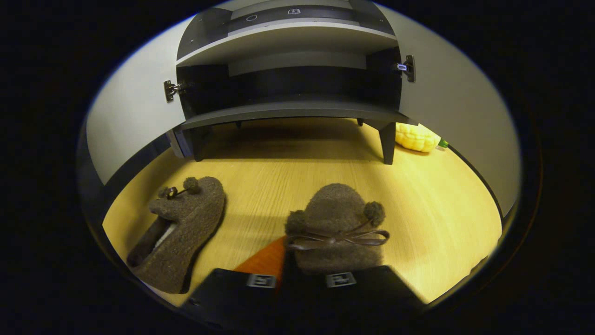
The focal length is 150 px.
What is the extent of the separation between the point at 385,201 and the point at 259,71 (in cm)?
55.8

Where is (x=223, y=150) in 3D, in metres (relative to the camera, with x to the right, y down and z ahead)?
(-0.211, -0.067, 0.375)

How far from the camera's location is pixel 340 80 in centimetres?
39.7

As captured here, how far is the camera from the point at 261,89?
43.9cm

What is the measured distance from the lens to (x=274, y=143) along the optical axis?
0.384m

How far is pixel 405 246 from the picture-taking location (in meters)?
0.130

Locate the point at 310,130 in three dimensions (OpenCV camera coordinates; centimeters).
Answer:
(3.8, -14.3, 43.9)

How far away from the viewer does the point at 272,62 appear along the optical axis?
0.365m

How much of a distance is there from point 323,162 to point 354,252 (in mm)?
224

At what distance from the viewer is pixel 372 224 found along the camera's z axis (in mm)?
119

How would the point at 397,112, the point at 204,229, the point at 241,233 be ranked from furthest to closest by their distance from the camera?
the point at 397,112, the point at 241,233, the point at 204,229

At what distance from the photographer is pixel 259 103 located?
0.986 ft

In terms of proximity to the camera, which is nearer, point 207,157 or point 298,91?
point 207,157

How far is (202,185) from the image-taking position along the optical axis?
0.178 metres

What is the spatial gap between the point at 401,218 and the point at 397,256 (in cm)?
6.9

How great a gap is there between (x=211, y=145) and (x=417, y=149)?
0.618 metres

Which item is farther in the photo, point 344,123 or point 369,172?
point 344,123

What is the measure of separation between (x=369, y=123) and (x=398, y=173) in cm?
12.9

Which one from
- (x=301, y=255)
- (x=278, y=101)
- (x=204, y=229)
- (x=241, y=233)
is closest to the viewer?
(x=301, y=255)

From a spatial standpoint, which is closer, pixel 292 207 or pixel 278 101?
pixel 292 207

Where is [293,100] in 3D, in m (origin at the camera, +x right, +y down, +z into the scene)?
(-0.012, -0.183, 0.300)

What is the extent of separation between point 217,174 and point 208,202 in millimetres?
141

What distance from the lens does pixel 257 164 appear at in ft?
1.006
